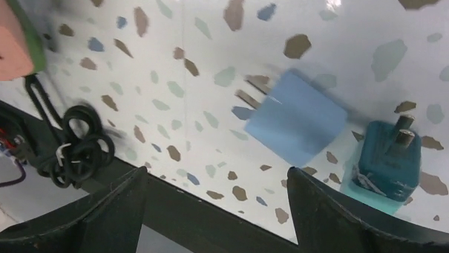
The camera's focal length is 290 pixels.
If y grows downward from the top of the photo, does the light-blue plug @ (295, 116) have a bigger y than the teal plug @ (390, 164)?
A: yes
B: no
B
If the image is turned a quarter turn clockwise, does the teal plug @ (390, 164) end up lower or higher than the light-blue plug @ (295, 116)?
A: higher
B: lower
B
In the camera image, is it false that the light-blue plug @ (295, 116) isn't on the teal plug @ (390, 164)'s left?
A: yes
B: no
A
